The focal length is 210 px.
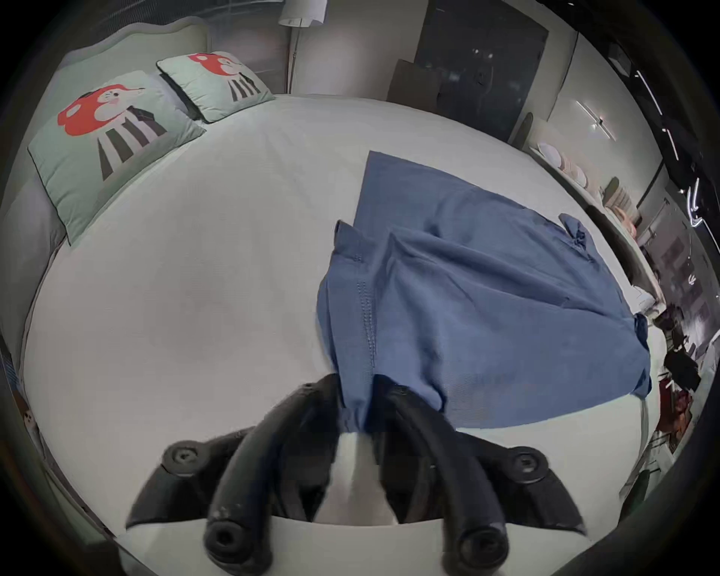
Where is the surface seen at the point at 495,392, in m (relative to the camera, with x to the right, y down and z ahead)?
(0.112, 0.086, 0.140)

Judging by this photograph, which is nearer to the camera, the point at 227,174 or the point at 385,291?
the point at 385,291

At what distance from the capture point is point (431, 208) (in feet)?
0.781

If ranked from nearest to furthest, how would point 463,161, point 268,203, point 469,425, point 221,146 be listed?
point 469,425 < point 268,203 < point 221,146 < point 463,161

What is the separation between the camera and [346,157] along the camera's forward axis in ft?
0.944

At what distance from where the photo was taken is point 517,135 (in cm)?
180.2

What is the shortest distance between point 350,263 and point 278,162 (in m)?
0.211

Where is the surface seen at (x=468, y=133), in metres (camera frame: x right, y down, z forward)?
(0.453, -0.651, 0.669)

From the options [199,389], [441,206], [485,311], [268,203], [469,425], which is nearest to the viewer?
[199,389]

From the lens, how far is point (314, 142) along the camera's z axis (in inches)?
12.44

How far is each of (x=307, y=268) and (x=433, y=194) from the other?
0.199m

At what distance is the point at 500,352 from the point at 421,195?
0.204 metres

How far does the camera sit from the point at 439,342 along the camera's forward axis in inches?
6.06

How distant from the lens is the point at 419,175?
27.5 centimetres

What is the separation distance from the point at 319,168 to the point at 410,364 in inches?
10.28

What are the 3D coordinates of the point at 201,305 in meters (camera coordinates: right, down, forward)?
(-0.119, 0.013, 0.132)

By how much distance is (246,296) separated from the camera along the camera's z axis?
143mm

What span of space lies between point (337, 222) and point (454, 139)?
23.13 inches

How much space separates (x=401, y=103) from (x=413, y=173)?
1603 mm

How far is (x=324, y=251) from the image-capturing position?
0.175 meters

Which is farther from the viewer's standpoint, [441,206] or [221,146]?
[221,146]

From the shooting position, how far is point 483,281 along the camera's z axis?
19.6 cm

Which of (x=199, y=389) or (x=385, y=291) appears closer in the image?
(x=199, y=389)
